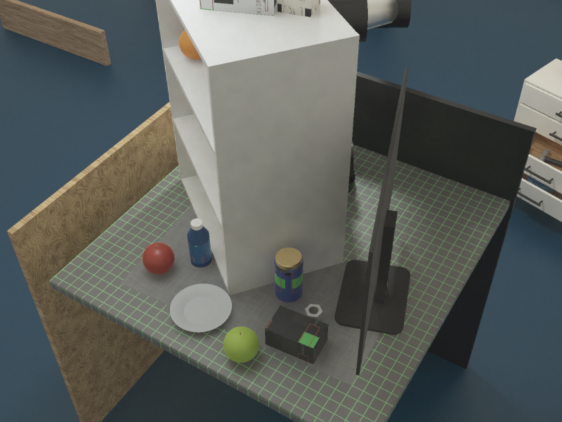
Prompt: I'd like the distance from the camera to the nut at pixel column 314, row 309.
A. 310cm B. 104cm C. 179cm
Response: C.

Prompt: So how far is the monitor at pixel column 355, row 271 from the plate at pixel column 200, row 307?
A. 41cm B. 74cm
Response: A.

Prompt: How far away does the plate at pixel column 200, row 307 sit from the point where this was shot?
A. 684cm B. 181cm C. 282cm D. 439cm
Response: B.

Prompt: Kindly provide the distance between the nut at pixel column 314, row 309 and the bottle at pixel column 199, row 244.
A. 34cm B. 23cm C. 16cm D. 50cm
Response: A.

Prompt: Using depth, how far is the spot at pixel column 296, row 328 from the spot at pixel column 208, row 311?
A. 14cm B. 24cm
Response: B.

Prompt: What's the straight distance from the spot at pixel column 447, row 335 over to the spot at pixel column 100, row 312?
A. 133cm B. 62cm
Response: A.

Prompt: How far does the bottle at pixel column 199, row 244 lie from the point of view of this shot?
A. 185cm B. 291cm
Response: A.

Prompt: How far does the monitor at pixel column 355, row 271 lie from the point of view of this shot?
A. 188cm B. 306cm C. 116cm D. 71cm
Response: A.

